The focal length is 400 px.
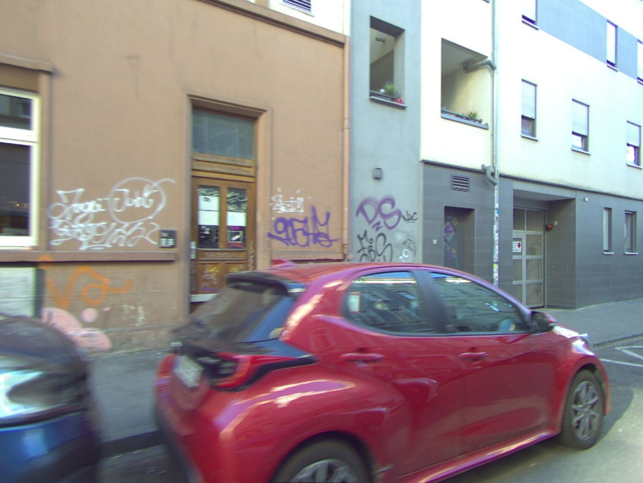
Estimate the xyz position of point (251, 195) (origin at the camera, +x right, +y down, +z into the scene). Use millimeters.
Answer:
(-1154, -720, 6487)

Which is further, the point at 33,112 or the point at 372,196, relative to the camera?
the point at 372,196

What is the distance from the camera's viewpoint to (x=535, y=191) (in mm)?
11098

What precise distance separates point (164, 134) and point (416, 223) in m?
5.16

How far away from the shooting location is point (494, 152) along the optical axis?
9790 millimetres

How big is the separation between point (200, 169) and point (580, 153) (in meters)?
11.3

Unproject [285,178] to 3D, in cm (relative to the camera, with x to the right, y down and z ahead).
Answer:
(-61, -101, 659)

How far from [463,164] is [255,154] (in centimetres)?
509

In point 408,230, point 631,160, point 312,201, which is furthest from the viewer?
point 631,160

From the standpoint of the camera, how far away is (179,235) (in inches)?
224

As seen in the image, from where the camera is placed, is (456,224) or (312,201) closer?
(312,201)

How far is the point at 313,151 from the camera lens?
6902 millimetres

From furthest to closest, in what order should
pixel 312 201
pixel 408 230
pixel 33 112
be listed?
pixel 408 230 → pixel 312 201 → pixel 33 112

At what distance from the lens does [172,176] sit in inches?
222

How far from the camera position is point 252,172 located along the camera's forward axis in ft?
21.1

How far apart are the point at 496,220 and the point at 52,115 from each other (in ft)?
29.7

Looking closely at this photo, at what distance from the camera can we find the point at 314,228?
6.92 metres

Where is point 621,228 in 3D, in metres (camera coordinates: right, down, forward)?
(10.36, -0.43, 13.96)

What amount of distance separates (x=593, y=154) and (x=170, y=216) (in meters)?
12.8

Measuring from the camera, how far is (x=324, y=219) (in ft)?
23.0

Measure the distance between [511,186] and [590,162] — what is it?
4.03 m

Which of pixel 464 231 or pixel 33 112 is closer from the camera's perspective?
pixel 33 112

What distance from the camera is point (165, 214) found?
18.4 ft
